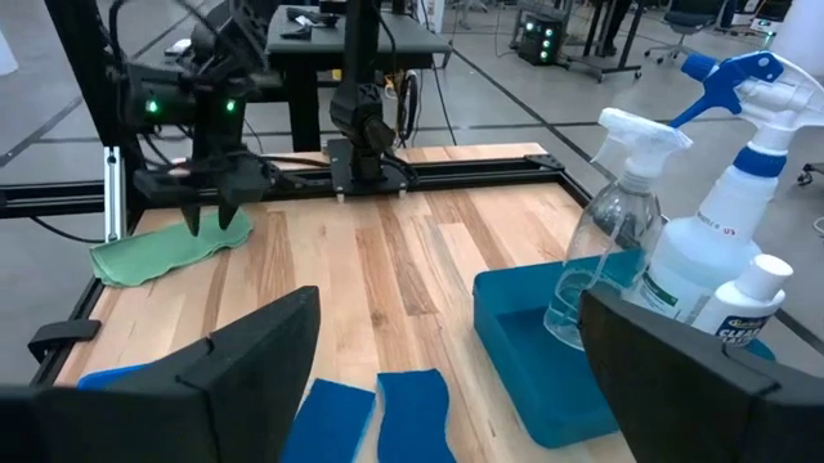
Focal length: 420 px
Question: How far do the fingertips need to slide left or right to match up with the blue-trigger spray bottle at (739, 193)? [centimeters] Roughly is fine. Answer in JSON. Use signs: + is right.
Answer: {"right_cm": 27}

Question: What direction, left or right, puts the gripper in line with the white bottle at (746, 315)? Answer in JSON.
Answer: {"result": "right"}

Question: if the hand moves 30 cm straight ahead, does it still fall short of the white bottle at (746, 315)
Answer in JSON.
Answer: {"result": false}

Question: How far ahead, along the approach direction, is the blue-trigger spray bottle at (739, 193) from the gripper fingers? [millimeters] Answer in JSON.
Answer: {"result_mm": 249}

